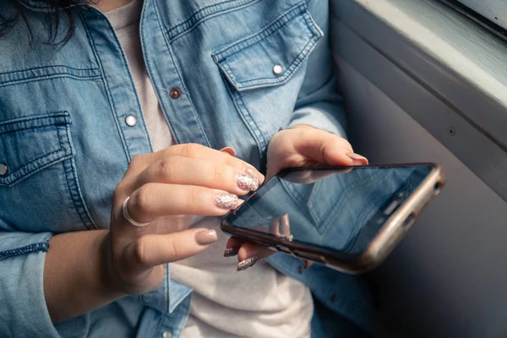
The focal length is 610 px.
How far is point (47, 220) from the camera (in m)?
0.450
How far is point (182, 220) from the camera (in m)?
0.425
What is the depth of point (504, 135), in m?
0.360
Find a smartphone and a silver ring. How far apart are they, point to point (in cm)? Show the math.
Smartphone: pixel (338, 212), depth ≈ 37.3 cm
Silver ring: pixel (128, 217), depth ≈ 37.7 cm
Difference across the image ≈ 12.9 cm
Depth difference = 37.7 - 37.3 = 0.4 cm
Distance = sqrt(difference across the image^2 + depth difference^2) = sqrt(12.9^2 + 0.4^2) = 12.9 cm
